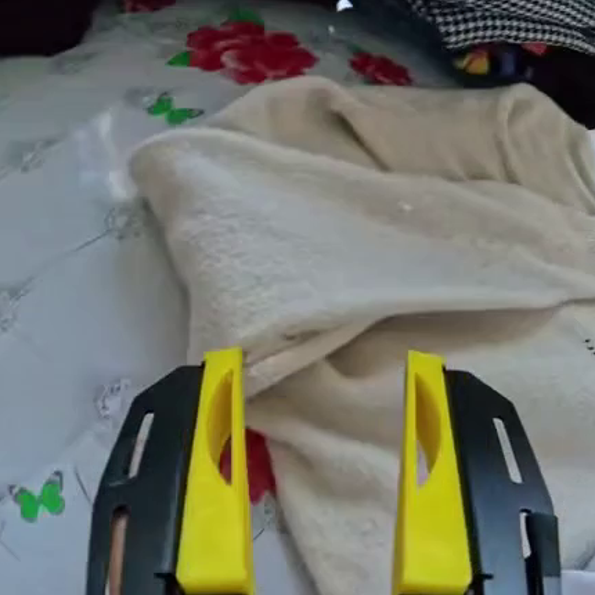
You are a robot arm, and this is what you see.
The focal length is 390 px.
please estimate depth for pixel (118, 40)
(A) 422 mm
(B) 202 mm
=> A
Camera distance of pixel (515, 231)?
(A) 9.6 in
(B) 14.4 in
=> B
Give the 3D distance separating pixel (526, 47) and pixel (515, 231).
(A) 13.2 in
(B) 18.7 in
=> A
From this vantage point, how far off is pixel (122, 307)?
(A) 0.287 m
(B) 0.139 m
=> A
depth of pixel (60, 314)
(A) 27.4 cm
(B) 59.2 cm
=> A
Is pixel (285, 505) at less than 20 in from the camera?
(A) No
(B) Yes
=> B
